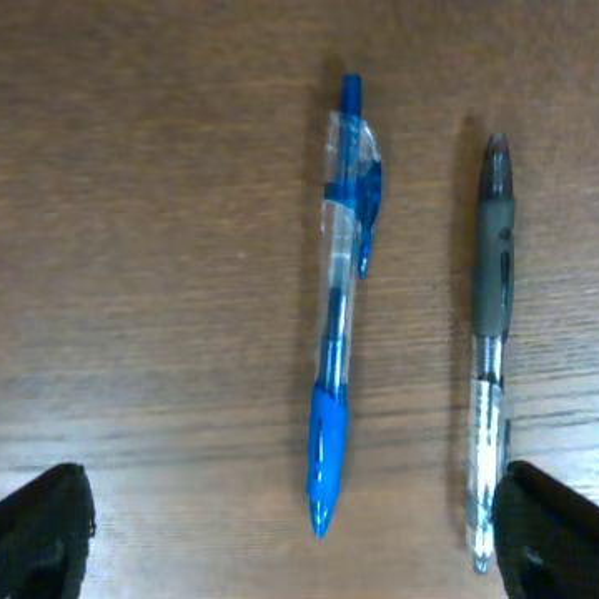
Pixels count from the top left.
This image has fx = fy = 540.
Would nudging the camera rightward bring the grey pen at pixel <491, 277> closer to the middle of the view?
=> yes
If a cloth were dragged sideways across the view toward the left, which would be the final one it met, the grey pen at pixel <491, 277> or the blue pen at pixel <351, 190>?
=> the blue pen
